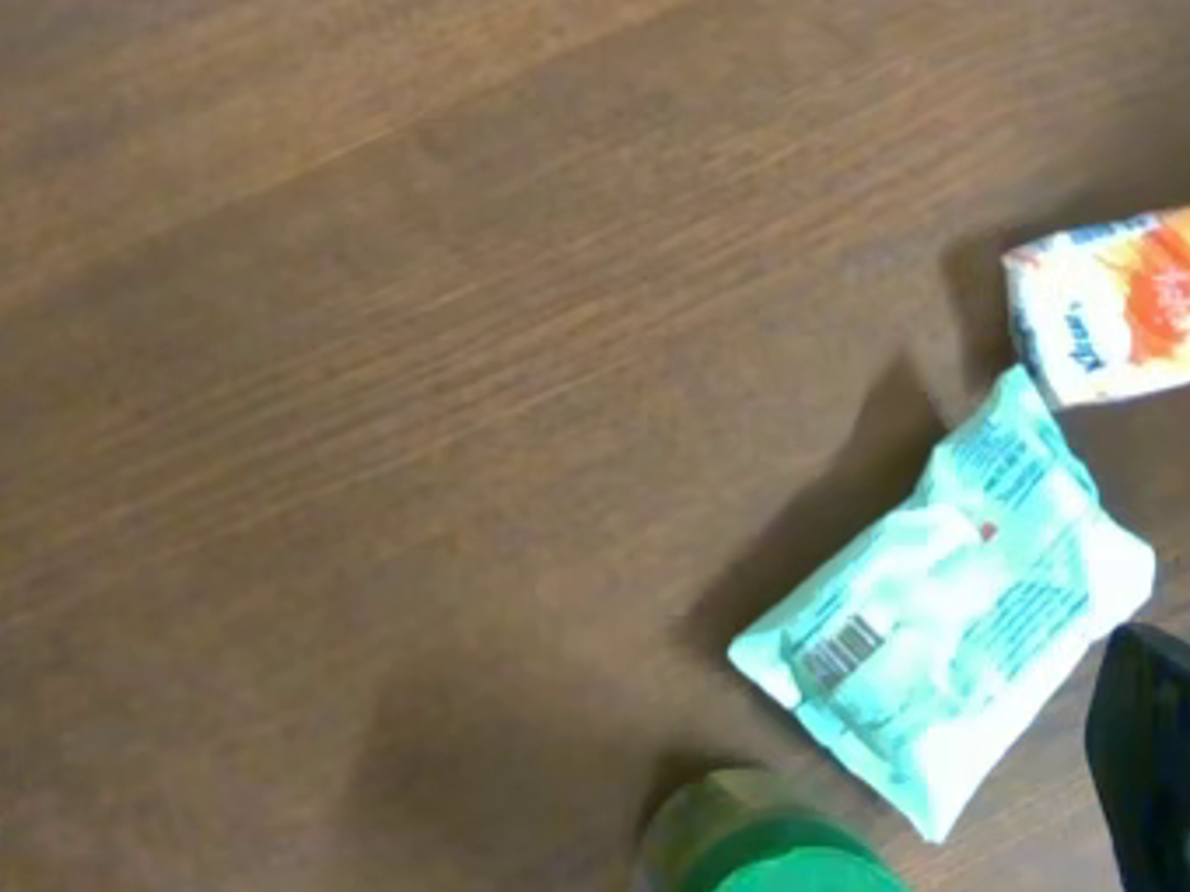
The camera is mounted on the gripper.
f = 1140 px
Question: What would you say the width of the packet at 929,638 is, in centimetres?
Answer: About 6.8 cm

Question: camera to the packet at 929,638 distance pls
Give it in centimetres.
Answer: About 34.0 cm

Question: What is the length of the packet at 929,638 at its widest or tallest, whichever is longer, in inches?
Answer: About 4.4 in

